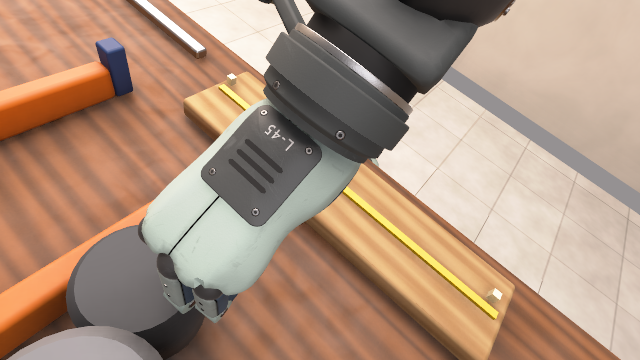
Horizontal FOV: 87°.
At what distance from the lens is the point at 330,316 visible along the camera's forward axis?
307 mm

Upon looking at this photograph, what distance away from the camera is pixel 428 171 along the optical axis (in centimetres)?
157.3

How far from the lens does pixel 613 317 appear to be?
135.8cm

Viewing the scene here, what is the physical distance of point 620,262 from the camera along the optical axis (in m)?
1.554

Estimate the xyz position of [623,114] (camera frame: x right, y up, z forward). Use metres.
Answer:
(1.593, 0.344, 1.785)

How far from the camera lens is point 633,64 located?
165.9cm

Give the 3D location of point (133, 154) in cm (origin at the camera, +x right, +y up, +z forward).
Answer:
(-19.2, 2.6, 35.1)

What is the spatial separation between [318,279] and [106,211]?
204 mm

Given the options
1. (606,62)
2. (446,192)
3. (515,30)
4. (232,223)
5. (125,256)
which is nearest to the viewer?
(232,223)

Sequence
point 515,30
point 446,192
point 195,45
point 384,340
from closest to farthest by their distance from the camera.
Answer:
point 384,340, point 195,45, point 446,192, point 515,30

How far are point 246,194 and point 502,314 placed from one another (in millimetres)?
307

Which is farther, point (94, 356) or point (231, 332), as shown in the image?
point (231, 332)

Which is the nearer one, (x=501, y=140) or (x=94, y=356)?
(x=94, y=356)

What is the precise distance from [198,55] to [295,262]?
1.018ft

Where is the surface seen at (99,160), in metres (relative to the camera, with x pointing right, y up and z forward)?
(-0.218, 0.019, 0.337)

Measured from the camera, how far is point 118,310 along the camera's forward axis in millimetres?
197

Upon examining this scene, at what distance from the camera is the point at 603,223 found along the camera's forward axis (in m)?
1.684

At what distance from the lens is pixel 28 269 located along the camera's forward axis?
10.50 inches

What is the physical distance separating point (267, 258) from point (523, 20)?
222.7 cm

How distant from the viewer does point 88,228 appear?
11.67 inches

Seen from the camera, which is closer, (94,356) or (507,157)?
(94,356)

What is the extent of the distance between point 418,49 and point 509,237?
5.207ft

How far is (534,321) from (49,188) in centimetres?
49.5
